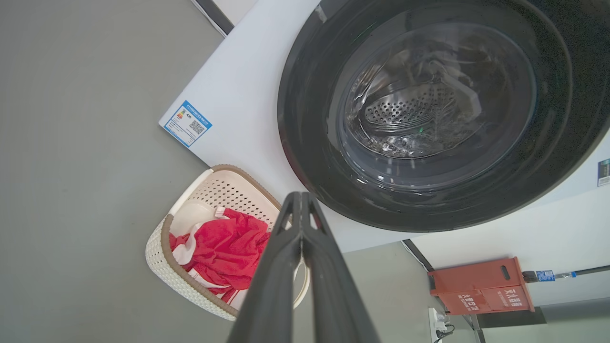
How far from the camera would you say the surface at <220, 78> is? roughly 40.6 cm
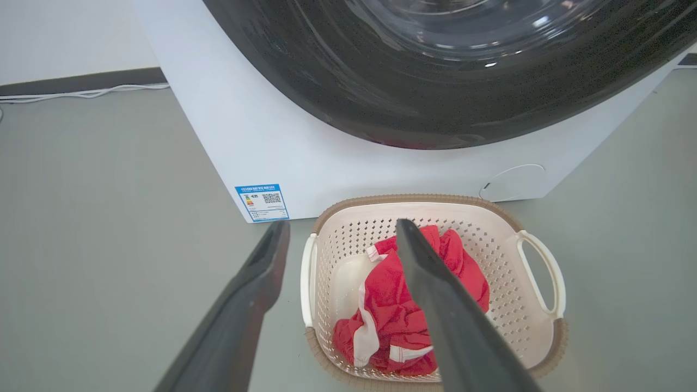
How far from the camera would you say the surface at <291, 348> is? roughly 40.8 cm
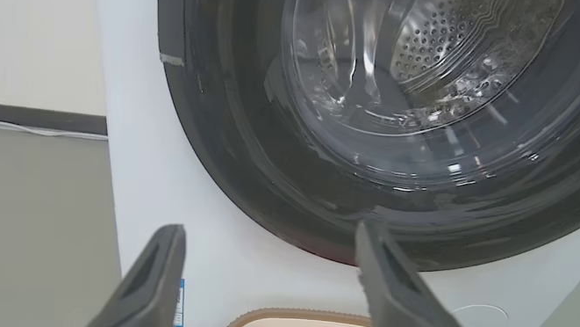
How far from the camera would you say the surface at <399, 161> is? roughly 46.5 cm
